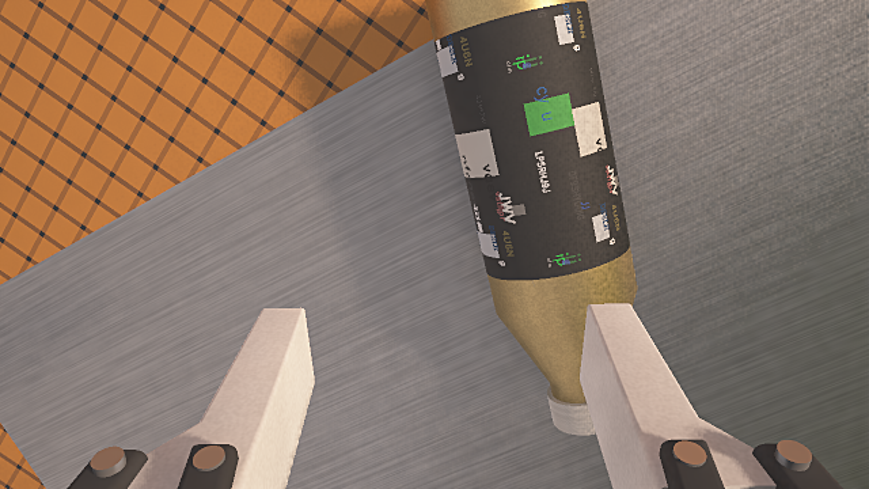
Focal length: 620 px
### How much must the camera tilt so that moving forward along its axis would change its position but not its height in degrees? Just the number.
75

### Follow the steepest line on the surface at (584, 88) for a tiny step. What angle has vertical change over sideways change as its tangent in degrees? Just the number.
46

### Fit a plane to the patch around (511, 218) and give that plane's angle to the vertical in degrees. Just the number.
62

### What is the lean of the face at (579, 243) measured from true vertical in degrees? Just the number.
74

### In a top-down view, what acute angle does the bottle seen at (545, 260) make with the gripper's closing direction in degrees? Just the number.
78

